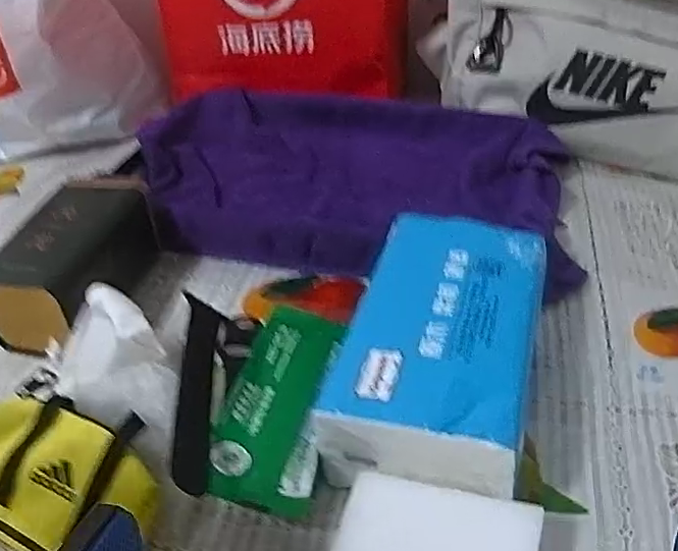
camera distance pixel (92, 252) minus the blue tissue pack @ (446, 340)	8.8 cm
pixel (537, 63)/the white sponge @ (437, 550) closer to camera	The white sponge @ (437, 550)
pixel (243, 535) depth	26.8 cm
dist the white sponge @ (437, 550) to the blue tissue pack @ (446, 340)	9.5 cm
